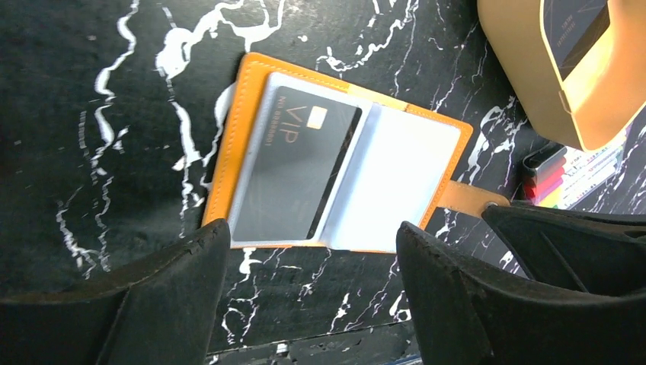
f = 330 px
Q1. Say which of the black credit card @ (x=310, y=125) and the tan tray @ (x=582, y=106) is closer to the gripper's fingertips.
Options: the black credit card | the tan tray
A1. the black credit card

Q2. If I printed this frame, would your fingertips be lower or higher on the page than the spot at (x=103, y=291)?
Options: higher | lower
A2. higher

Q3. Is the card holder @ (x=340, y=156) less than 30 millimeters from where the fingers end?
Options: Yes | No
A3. No

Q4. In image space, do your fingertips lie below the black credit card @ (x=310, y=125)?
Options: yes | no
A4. yes

